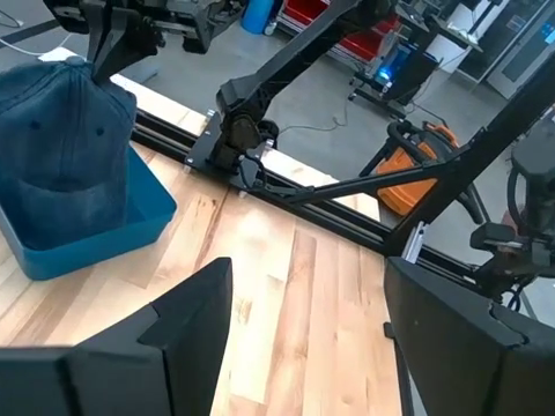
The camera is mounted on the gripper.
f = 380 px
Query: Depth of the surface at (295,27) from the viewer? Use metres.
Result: Roughly 4.228 m
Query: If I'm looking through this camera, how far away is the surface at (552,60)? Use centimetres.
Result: Roughly 50.5 cm
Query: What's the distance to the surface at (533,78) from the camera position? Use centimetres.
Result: Roughly 52.4 cm
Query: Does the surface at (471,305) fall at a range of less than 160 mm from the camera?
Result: Yes
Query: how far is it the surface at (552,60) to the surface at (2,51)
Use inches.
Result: Roughly 98.6 in
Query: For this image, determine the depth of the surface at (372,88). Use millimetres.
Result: Roughly 4272 mm
